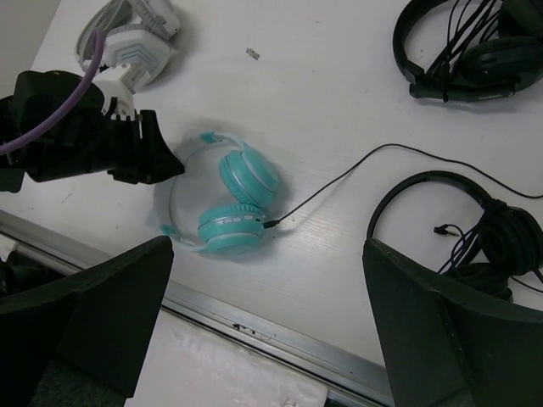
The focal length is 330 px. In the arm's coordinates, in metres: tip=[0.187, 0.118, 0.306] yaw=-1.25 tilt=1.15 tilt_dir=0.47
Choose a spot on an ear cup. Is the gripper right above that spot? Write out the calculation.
Ear cup: at (231, 229)
Going straight down, the gripper lands at: (354, 272)
Offset right in the image ≈ -0.136 m
Offset up in the image ≈ 0.050 m
Image right, in the arm's axes = (cos(yaw), sin(yaw)) = (cos(-1.25), sin(-1.25)) = (0.315, -0.949)
Image up, in the arm's axes = (-sin(yaw), cos(yaw)) = (0.949, 0.315)
Move = offset right × image right + offset up × image up = -0.136 × (0.315, -0.949) + 0.050 × (0.949, 0.315) = (0.005, 0.145) m
Target = tip + move = (0.187, 0.118) + (0.005, 0.145) = (0.192, 0.263) m
Length of the move = √(0.005² + 0.145²) = 0.145 m
Lined up (within 0.02 m)? 0.145 ≥ 0.02, so no
